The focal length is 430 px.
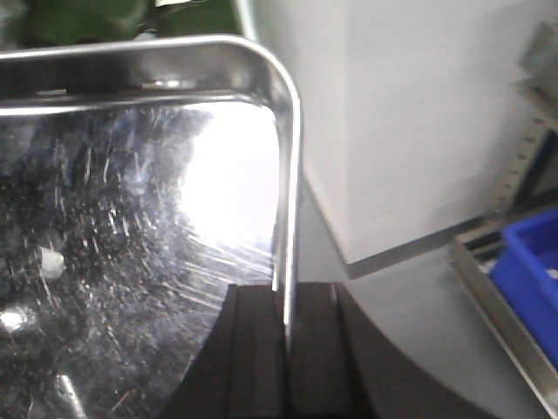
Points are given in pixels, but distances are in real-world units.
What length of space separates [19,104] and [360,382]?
0.567 ft

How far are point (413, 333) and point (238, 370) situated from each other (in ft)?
3.42

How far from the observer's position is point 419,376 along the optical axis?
0.230 ft

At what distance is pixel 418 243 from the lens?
1.22m

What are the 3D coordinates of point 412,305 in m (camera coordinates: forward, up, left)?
(1.063, -0.274, -0.328)

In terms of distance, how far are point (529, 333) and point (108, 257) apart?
3.303 feet

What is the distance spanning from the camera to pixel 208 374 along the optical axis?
0.08m

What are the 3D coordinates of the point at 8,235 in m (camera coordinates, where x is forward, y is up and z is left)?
(0.166, -0.016, 0.104)

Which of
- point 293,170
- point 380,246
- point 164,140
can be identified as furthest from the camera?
point 380,246

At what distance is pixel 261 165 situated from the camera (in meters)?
0.16

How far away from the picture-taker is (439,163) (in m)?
0.96

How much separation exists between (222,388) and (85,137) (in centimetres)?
12.5

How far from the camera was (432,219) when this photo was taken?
1136 millimetres

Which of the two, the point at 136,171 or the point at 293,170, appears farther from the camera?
the point at 136,171

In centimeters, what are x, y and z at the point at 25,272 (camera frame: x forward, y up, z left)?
(16.4, -3.0, 9.6)

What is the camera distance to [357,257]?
3.971 feet

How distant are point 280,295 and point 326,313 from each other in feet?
0.04

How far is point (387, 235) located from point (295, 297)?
42.30 inches

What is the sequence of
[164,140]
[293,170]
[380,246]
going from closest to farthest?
1. [293,170]
2. [164,140]
3. [380,246]

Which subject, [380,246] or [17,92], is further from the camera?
[380,246]

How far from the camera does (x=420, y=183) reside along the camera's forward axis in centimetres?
98.9

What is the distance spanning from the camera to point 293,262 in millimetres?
114

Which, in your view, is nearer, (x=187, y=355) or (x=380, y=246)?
(x=187, y=355)
